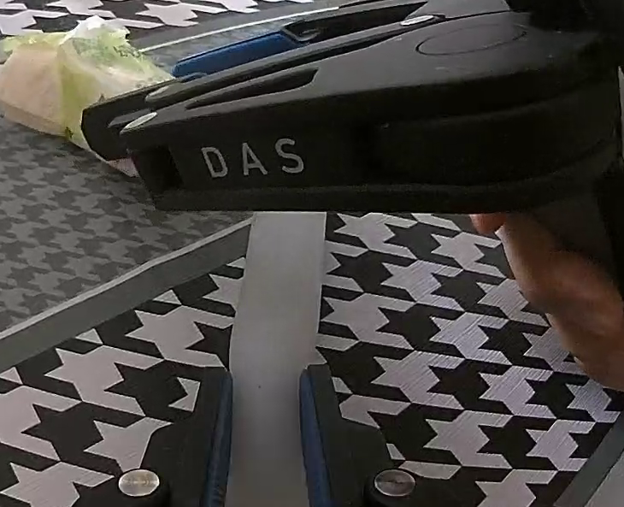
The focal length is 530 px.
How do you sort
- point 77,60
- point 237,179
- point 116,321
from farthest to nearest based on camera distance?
point 77,60
point 116,321
point 237,179

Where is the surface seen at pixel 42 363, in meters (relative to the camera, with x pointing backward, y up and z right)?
(-0.109, -0.026, -0.062)

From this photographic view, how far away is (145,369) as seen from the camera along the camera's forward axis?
0.378 feet

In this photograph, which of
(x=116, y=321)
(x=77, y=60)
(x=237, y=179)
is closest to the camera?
(x=237, y=179)

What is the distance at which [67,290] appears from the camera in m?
0.122

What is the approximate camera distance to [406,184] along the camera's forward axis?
7.5 cm

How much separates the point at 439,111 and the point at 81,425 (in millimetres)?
95

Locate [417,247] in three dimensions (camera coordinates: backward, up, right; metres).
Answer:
(-0.156, 0.002, 0.032)

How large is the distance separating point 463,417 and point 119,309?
0.091 meters

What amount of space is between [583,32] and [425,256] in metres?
0.094

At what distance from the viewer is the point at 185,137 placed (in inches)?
3.53

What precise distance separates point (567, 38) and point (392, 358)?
0.294 feet

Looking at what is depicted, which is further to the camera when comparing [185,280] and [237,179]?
[185,280]

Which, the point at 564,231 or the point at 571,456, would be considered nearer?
the point at 564,231

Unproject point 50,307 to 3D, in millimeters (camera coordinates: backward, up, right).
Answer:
(-118, -14, -64)

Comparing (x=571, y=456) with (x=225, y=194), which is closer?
(x=225, y=194)

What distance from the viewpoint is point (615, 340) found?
0.103 meters

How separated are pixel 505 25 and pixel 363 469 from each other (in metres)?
0.076

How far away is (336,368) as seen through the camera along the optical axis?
12.8 centimetres

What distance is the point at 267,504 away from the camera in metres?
0.098

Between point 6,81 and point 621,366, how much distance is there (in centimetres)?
19.4

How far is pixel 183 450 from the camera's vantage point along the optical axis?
8.2 centimetres

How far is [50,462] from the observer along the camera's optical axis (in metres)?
0.097
